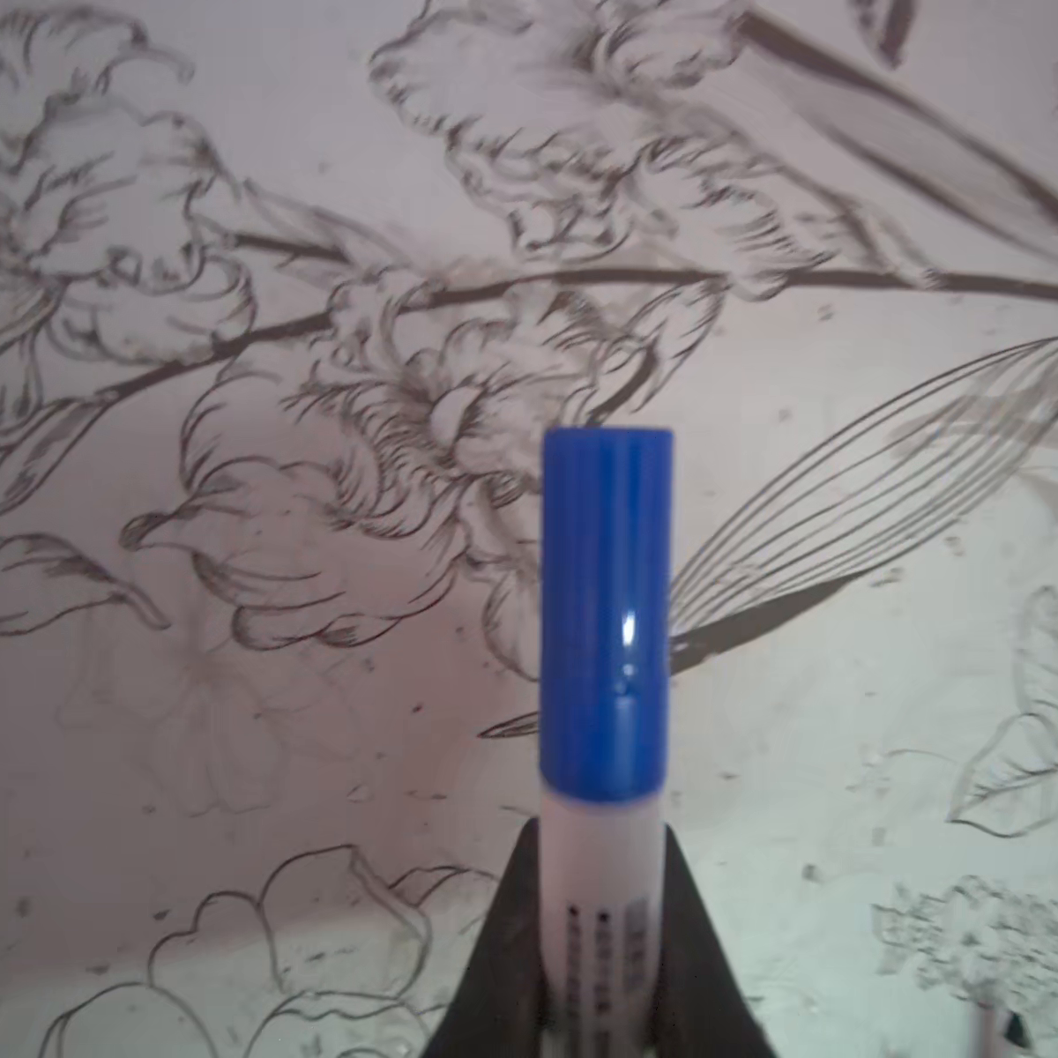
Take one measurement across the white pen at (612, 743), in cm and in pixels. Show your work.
Real span ~ 1.2 cm
Edge pixels: (539, 742), (665, 744)
Span in pixels = sqrt((665 - 539)**2 + (744 - 742)**2) = 126 px
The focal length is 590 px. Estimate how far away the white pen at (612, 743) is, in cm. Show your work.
Distance from the camera = focal length * real span / span in pixels = 590 * 1.2 / 126 = 5.6 cm
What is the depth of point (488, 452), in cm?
13.7
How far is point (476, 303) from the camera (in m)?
0.14
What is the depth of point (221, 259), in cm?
13.1
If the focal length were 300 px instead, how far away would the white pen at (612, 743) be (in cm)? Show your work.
Distance from the camera = focal length * real span / span in pixels = 300 * 1.2 / 126 = 2.9 cm
